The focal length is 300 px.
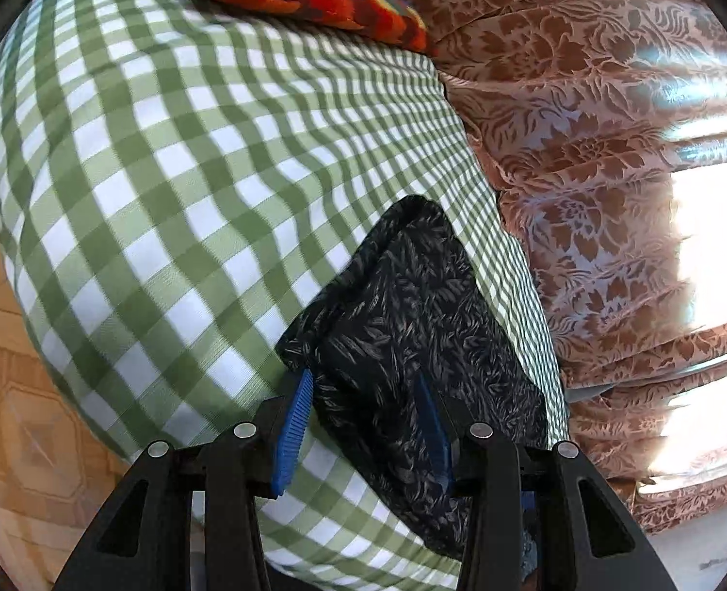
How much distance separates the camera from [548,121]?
347 millimetres

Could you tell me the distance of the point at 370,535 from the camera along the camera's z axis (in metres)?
0.12

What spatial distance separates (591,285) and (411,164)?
0.51 m

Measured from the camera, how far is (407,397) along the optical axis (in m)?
0.13

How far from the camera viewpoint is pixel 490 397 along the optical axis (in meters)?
0.21

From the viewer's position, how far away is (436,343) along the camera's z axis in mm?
173

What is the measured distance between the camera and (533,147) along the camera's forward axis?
1.310 feet

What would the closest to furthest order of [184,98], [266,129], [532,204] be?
[184,98] < [266,129] < [532,204]

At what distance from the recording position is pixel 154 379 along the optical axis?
0.252ft

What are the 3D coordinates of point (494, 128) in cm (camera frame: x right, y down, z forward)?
(22.1, -28.2, 41.5)

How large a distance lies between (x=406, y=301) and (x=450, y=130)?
13.51 inches

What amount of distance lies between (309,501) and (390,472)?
0.137ft

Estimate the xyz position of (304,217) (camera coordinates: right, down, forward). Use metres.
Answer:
(-0.028, -0.038, 0.138)

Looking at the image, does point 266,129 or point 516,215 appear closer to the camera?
point 266,129

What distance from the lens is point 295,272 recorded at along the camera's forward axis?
13.0cm

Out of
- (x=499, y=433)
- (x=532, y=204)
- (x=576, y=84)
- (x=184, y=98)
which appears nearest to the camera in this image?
(x=499, y=433)

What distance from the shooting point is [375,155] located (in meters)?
0.22

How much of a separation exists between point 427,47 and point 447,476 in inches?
20.36

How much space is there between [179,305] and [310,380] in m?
0.06

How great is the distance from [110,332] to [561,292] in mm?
687

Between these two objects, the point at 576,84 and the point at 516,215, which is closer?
the point at 576,84

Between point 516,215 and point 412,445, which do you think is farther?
point 516,215

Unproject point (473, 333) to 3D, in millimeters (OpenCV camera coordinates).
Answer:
(84, 29, 216)
